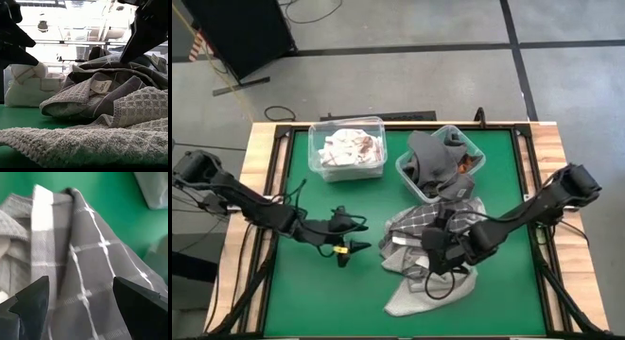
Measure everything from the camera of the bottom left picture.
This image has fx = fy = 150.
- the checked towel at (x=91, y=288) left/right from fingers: 0.6 cm to the right
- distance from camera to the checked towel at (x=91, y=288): 11.8 cm
